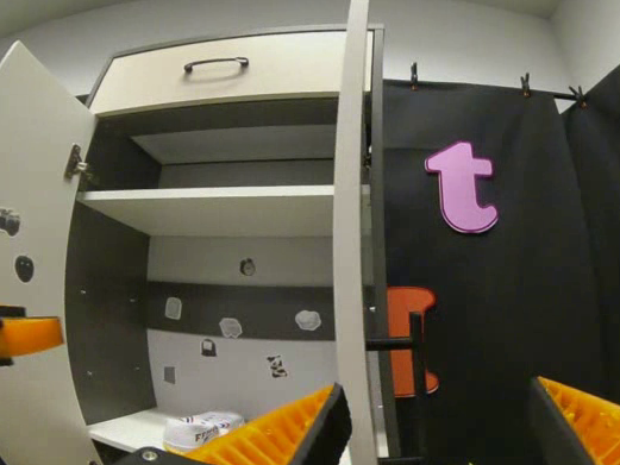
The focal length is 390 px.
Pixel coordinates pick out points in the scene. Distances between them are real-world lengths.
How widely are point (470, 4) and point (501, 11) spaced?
0.215 metres

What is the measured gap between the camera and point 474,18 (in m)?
1.827

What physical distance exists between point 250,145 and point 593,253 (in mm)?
938

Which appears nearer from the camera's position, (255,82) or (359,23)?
(359,23)

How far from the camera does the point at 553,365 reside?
75.7 centimetres

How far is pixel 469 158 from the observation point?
3.154ft

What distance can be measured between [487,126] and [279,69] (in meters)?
0.699

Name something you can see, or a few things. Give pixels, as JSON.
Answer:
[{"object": "black bar handle", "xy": [419, 395]}]

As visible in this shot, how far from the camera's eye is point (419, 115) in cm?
103.5

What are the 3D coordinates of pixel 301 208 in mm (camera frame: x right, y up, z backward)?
(-14, 43, -626)

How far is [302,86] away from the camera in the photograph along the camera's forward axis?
58.8 cm

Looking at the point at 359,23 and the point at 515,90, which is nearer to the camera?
the point at 359,23

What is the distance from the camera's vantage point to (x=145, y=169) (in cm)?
86.7

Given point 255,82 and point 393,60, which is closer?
point 255,82

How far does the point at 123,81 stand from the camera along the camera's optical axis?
660 millimetres

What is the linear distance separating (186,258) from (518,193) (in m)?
0.891

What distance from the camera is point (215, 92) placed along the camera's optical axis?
611mm

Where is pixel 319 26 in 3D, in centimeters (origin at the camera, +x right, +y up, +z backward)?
(-1.0, 43.9, -63.5)
